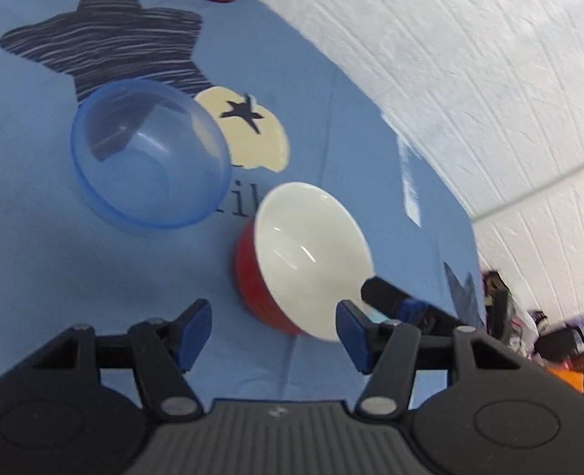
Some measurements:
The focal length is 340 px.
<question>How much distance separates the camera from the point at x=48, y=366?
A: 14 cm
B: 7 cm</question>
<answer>B: 7 cm</answer>
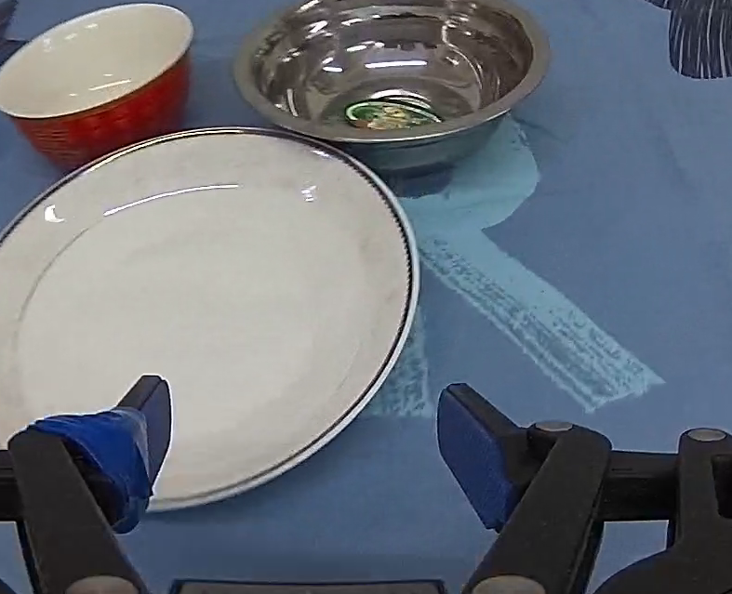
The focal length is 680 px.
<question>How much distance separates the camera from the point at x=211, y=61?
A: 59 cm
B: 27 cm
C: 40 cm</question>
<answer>C: 40 cm</answer>
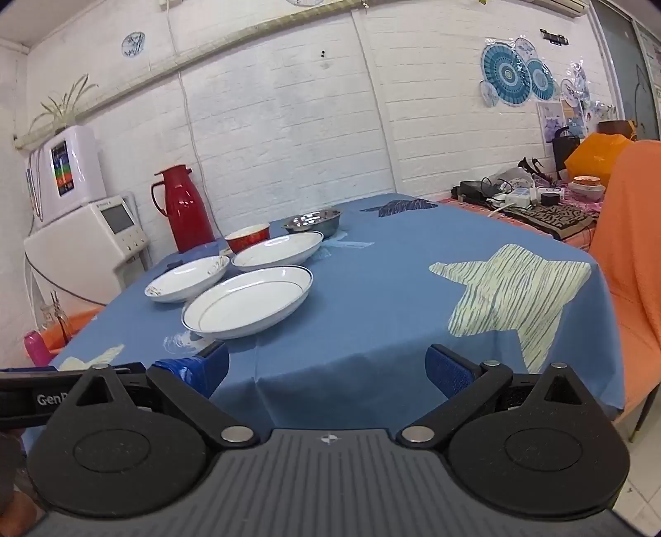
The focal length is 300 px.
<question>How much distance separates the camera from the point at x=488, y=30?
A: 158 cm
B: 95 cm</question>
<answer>B: 95 cm</answer>
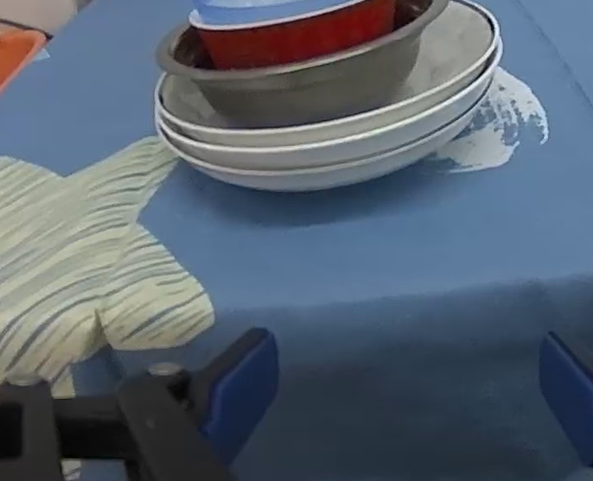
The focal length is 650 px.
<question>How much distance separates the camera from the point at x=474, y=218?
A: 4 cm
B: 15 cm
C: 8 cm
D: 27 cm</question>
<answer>D: 27 cm</answer>
